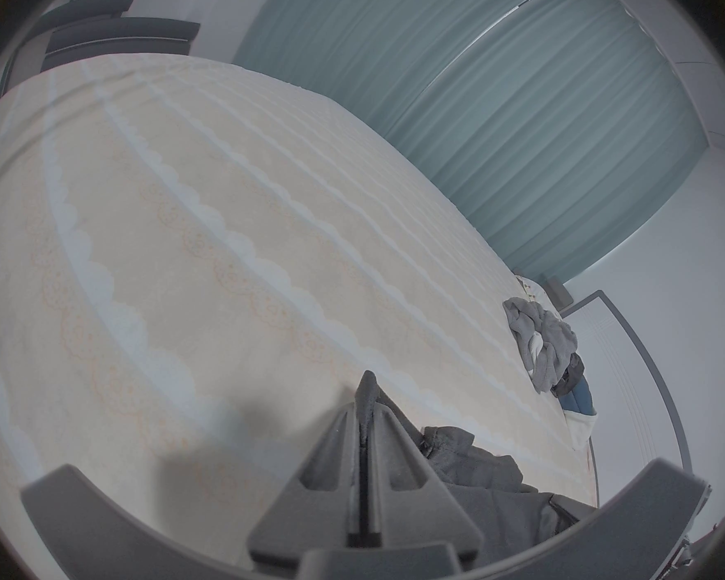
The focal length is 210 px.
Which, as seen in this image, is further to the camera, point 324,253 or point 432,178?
point 432,178

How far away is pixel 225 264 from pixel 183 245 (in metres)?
0.027

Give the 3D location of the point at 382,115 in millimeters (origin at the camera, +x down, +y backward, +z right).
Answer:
(-1155, -1177, 131)

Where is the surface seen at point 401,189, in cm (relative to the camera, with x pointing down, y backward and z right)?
(-22.6, -45.1, 8.7)

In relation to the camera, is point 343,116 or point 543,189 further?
point 543,189

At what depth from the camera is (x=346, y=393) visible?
10.9 cm

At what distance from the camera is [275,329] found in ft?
0.346

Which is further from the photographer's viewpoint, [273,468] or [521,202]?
[521,202]

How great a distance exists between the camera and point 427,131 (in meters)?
1.155

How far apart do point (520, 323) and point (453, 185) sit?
3.949ft

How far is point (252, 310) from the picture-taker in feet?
0.339

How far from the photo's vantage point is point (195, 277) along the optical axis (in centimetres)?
9.2

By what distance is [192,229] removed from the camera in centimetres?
10.3

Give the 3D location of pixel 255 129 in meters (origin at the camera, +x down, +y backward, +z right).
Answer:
(-0.206, -0.217, -0.136)

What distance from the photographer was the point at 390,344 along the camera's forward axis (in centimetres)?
15.0

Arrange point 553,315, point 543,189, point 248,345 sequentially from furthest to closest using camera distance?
point 543,189
point 553,315
point 248,345

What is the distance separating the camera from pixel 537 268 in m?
1.378

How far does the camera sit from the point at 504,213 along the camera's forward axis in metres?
1.257

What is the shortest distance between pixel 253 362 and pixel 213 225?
0.089 m

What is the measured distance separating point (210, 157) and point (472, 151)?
1.498 m

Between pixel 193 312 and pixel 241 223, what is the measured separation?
72 mm

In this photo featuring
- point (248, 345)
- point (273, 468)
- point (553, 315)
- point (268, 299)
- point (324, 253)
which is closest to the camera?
point (273, 468)

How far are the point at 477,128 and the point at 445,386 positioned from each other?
1536 millimetres
